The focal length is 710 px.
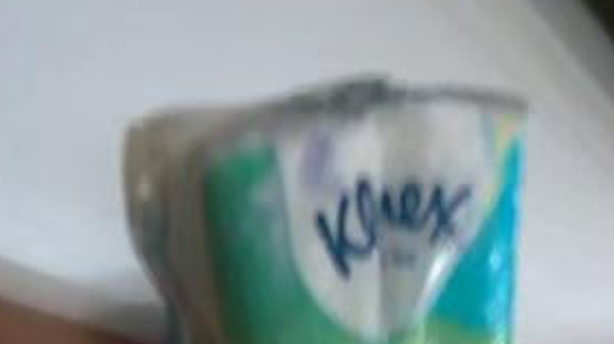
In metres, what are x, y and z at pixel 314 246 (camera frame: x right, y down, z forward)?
(0.001, 0.009, 0.089)

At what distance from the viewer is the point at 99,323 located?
1.832 feet

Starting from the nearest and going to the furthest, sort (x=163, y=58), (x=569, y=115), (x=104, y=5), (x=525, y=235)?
(x=104, y=5)
(x=163, y=58)
(x=569, y=115)
(x=525, y=235)

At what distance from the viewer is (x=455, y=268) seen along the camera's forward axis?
4.06 inches

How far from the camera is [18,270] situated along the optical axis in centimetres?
49.8

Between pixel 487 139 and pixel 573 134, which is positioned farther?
pixel 573 134

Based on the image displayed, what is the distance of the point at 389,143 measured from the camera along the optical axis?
98 mm

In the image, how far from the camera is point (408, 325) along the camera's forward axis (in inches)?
3.96

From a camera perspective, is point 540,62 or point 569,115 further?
point 569,115

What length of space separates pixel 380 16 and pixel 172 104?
129mm

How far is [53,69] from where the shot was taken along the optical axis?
38.9 cm

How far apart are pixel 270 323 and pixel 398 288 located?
0.023 metres

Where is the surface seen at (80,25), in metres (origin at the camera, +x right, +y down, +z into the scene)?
(-0.117, -0.075, 0.375)

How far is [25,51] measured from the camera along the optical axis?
1.242ft

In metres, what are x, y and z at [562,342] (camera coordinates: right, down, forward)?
(0.271, 0.181, 0.736)

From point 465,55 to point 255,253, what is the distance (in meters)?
0.376

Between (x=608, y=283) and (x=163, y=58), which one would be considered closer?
(x=163, y=58)

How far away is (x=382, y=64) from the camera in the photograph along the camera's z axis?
0.430 m

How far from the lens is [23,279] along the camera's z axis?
0.504m

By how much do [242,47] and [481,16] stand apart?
143 millimetres

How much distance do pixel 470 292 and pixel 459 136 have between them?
23 mm

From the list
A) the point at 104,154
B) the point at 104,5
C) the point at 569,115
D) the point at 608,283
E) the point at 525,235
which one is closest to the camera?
the point at 104,5

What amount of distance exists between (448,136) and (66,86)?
33.6cm
